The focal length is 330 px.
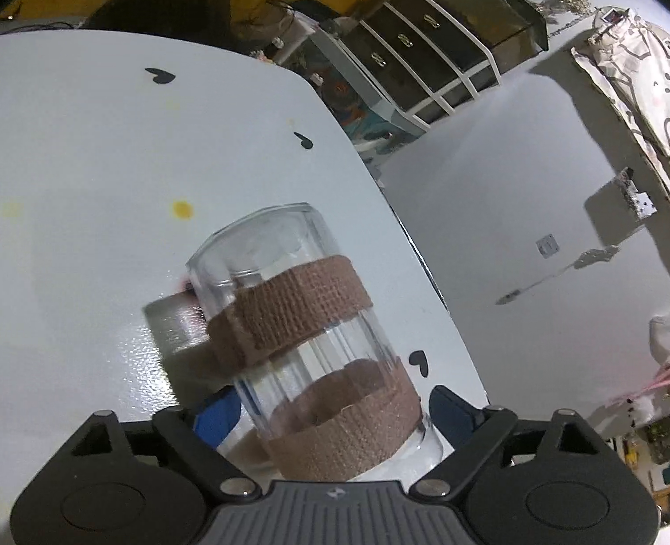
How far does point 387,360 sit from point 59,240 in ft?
0.549

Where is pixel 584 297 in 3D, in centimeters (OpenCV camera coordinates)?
(66.6, 4.4, 69.9)

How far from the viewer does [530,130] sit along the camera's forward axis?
0.720 meters

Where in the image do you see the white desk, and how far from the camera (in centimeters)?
(92,176), 14.9 centimeters

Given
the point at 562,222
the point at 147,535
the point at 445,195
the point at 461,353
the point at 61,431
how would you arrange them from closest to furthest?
the point at 147,535 < the point at 61,431 < the point at 461,353 < the point at 562,222 < the point at 445,195

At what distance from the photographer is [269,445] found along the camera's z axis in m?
0.114

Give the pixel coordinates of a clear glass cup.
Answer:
(301, 336)

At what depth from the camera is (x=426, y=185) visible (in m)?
0.931

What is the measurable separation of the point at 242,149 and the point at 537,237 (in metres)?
0.801

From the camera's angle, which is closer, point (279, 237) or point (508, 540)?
point (508, 540)

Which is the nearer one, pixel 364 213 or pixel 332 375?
pixel 332 375

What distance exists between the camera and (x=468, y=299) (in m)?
0.907

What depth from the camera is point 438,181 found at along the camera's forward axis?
90.6 cm

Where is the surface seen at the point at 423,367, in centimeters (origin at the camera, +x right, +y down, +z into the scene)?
(8.0, 8.4, 28.3)

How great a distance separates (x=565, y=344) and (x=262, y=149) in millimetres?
896

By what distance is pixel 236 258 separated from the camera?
0.415 ft

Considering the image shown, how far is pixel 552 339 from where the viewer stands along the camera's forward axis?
0.764 m

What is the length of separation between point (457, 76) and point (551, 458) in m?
0.799

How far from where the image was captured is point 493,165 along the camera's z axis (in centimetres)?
80.4
